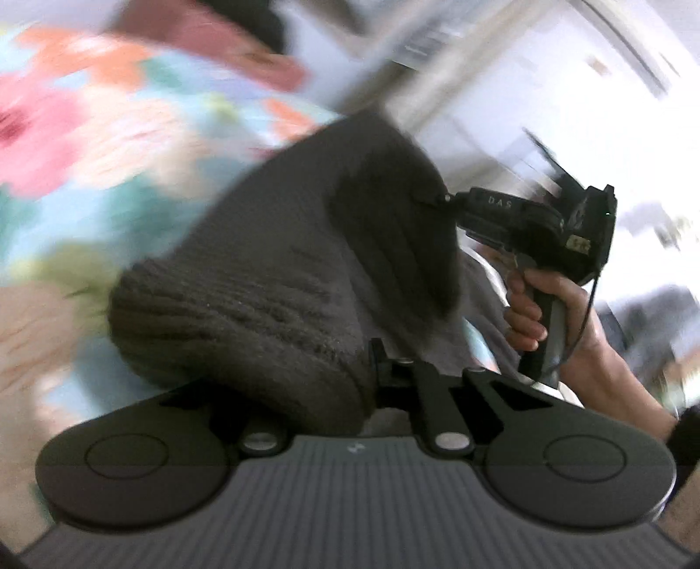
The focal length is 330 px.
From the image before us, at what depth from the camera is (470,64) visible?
3.886ft

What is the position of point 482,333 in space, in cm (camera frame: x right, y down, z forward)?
(25.2, 11.7, 60.2)

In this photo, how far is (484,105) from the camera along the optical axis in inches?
56.18

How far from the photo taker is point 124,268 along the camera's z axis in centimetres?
15.9

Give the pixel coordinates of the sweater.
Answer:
(263, 279)

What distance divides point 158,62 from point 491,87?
5.298 ft

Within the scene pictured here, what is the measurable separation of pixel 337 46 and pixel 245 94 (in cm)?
86.6

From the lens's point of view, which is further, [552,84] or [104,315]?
[552,84]

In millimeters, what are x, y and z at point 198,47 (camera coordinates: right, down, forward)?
(-258, -375, 402)

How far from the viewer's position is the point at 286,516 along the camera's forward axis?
4.2 centimetres

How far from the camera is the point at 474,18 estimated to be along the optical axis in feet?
3.302

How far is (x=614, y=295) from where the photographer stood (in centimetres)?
136.7

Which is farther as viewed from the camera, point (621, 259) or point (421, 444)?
point (621, 259)

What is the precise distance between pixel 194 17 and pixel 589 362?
2.246 feet

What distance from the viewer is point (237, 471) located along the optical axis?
51 mm

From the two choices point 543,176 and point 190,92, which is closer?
point 190,92

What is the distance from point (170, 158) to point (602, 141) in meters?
1.845

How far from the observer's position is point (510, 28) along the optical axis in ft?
3.507
